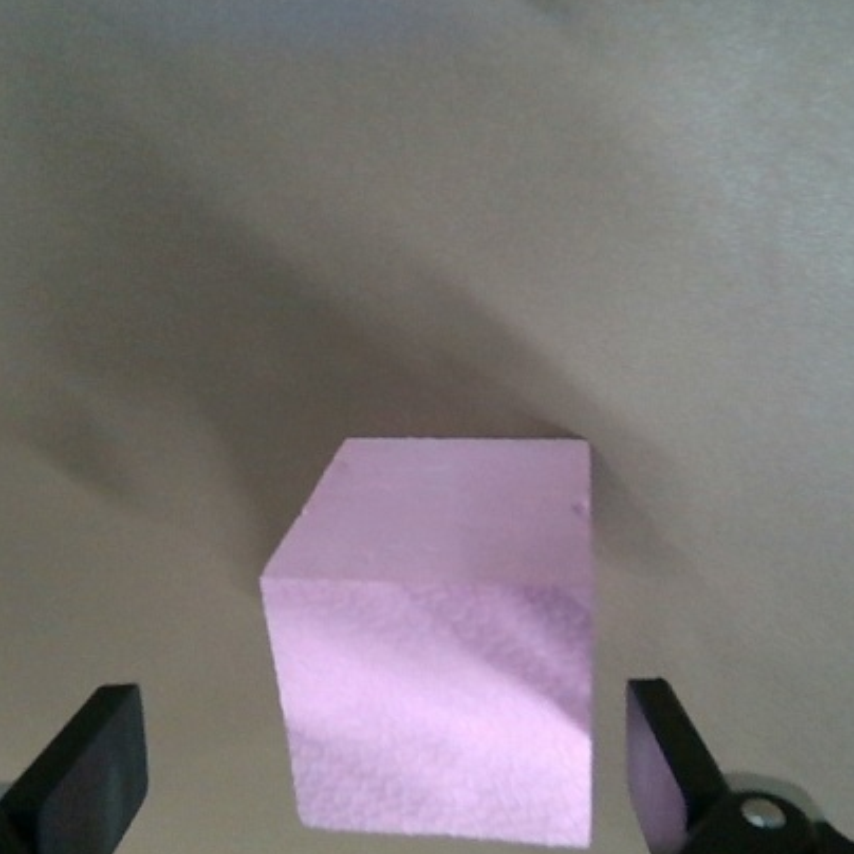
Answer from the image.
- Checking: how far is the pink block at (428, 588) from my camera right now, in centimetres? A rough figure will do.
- 14 centimetres
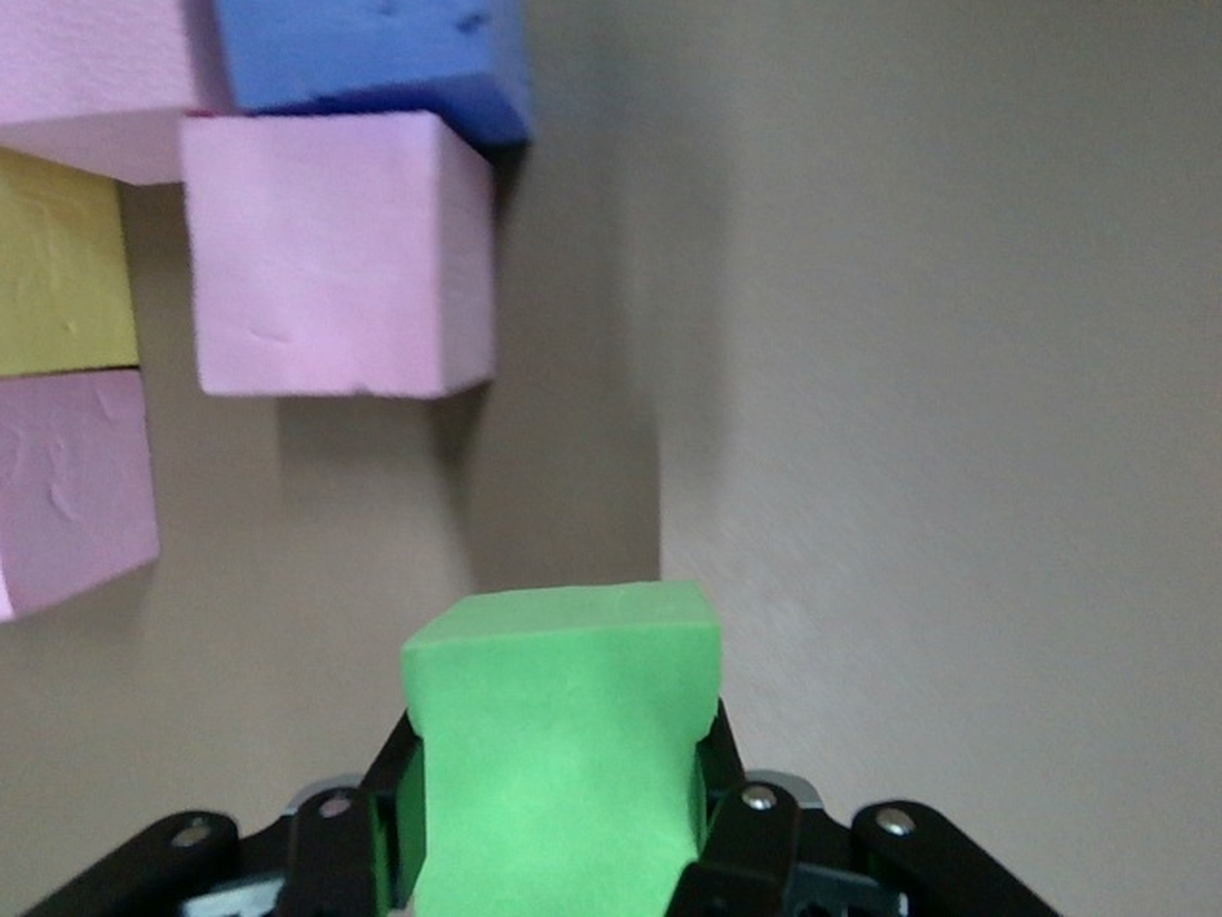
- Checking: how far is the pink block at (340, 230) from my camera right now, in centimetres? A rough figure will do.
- 17 centimetres
